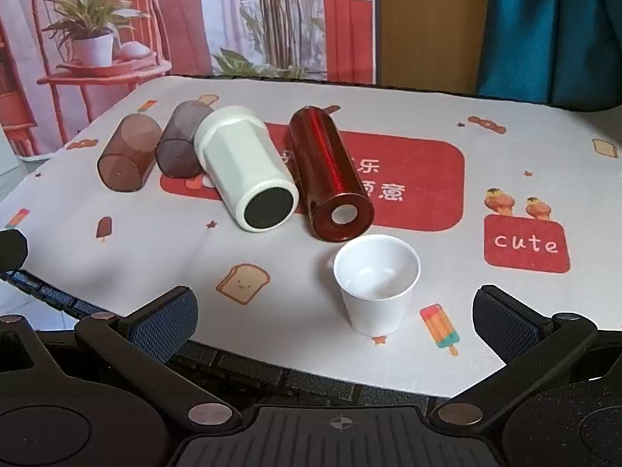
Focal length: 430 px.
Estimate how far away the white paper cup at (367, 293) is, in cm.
35.2
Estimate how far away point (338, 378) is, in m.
0.313
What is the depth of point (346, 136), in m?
0.594
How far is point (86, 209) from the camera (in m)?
0.479
